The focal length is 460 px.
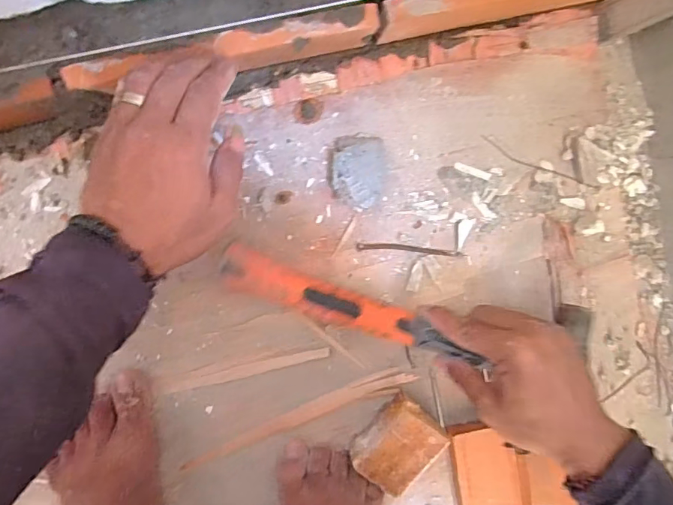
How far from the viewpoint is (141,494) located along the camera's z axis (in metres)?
0.396

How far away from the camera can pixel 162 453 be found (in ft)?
1.372

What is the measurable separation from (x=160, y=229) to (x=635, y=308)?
438 mm

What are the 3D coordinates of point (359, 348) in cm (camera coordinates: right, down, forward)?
(2.1, 8.8, 43.1)

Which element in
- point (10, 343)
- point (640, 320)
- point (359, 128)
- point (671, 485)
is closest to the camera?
point (10, 343)

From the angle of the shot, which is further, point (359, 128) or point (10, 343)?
point (359, 128)

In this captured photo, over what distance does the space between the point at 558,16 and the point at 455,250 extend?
0.223 meters

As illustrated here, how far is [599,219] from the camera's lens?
1.352 ft

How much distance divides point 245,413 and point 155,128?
0.274 meters

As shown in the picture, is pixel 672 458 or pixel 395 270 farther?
pixel 672 458

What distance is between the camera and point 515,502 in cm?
44.2

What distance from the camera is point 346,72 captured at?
38.3cm

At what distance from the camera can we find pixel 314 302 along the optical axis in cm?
36.4

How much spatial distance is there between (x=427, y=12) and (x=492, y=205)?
17.6 centimetres

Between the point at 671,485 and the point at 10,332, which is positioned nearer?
the point at 10,332

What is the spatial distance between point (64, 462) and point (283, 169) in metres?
0.307

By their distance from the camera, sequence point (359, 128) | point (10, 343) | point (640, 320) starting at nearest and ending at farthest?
1. point (10, 343)
2. point (359, 128)
3. point (640, 320)

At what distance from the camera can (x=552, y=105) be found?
1.334 feet

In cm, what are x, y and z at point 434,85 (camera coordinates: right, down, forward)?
(8.5, -14.6, 39.3)

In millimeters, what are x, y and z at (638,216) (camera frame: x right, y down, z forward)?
(289, -35, 443)

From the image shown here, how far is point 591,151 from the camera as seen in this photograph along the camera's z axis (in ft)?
1.332

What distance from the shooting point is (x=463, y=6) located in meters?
0.340

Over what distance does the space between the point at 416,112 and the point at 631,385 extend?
343mm
